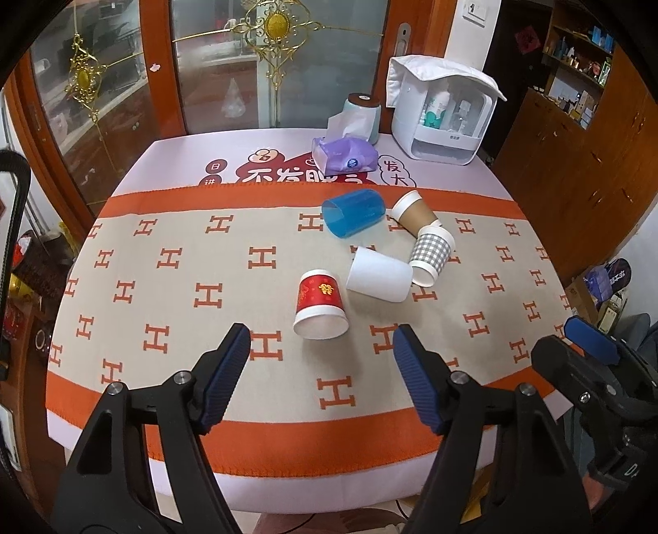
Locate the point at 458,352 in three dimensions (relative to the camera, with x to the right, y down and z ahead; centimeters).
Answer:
(22.0, 15.2, 34.8)

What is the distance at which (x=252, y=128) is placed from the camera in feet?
2.448

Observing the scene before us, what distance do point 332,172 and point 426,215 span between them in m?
0.241

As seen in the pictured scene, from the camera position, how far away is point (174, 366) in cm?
29.7

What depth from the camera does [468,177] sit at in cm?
66.3

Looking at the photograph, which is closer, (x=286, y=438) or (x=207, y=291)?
(x=286, y=438)

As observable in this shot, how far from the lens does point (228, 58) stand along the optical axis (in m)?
0.525

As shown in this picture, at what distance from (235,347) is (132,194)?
24.65 inches

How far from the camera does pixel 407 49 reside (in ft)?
1.738

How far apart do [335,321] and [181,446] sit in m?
0.288

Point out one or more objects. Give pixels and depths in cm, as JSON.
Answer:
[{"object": "purple tissue pack", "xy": [344, 154], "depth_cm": 54.5}, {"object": "brown paper cup", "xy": [413, 215], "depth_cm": 44.6}, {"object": "grey checked cup", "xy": [430, 257], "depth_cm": 38.0}, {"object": "white organiser box", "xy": [446, 111], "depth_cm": 55.5}, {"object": "blue plastic cup", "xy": [353, 212], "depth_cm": 43.0}, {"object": "red paper cup", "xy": [319, 306], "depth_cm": 30.8}]

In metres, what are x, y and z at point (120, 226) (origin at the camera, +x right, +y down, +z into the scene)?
(-0.455, -0.073, 0.431)

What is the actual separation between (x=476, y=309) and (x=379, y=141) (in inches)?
22.09

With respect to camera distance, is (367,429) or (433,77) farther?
(433,77)

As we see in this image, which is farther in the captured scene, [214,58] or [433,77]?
[214,58]

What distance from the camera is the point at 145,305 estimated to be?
1.126 ft

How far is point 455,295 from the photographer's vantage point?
411 mm

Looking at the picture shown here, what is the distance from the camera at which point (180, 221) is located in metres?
0.453
